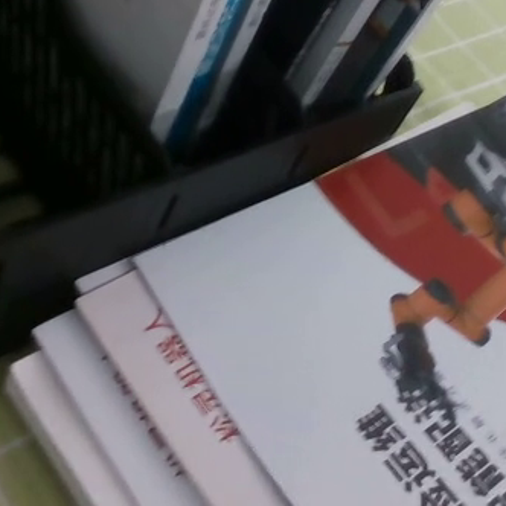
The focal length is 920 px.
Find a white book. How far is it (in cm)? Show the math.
Position in the image: (136, 451)
Edge pixels: (92, 433), (138, 404)
Size in the image = sqrt((138 - 92)^2 + (433 - 404)^2) = 54 px
Real size ≈ 2.1 cm
Distance = focal length * real size / size in the image = 920 * 2.1 / 54 = 35.8 cm
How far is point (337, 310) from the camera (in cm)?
44.6
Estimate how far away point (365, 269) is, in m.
0.469
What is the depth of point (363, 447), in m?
0.403
